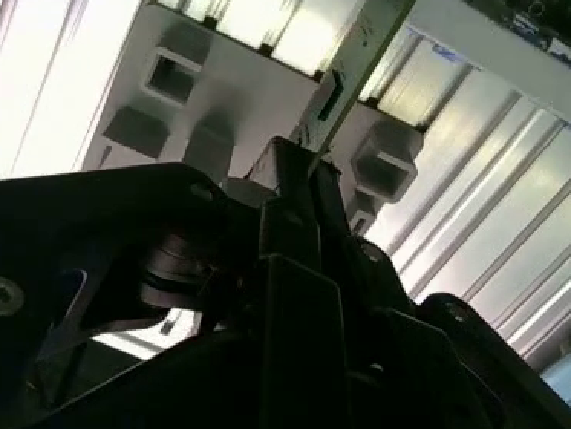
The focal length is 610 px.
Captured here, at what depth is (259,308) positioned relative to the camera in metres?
0.089

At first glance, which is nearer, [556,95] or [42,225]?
[42,225]

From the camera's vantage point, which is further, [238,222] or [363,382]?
[238,222]

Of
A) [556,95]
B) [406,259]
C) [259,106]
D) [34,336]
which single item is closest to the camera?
[34,336]

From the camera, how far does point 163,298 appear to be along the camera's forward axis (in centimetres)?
10.9

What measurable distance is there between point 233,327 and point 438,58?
0.341m

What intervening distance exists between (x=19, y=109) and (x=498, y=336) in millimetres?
387

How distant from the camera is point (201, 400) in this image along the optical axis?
0.074 meters

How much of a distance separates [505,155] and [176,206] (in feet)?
1.223

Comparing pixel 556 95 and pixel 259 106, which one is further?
pixel 259 106

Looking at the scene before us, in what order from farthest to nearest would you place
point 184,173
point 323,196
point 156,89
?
point 156,89
point 323,196
point 184,173

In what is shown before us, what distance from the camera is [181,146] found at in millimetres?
423

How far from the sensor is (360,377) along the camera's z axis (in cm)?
9.5

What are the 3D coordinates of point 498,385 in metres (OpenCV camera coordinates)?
(0.038, 0.030, 0.109)

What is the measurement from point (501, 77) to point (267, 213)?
14.6 centimetres

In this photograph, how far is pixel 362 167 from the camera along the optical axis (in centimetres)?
41.0

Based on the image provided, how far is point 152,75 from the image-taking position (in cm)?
35.8

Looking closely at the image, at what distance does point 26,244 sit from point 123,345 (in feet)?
1.569

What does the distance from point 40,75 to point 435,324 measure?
36.4 centimetres

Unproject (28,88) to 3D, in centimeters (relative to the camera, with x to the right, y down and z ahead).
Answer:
(-17.7, -8.7, 40.8)

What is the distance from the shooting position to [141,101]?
405mm

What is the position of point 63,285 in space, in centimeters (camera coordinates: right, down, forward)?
(-3.4, 1.1, 9.1)

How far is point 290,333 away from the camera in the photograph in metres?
0.084
